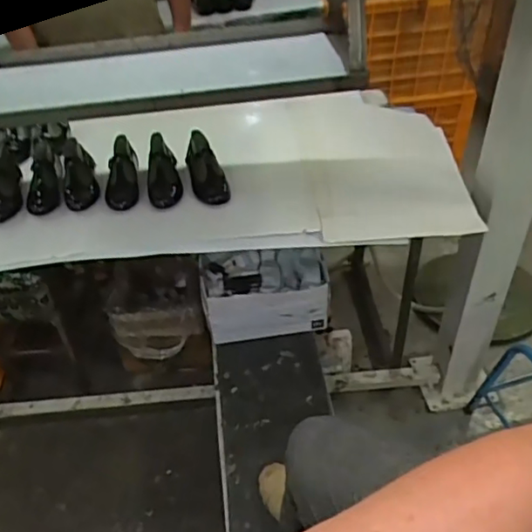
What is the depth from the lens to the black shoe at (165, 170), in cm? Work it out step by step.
Opposite edges: (158, 132), (158, 208)
Physical span across the line of sight ≈ 16.7 cm
Apparent span = 208 - 132 = 76 px
Focal length ≈ 580 px
Distance = focal length · physical span / apparent span = 580 · 16.7 / 76 = 127.4 cm
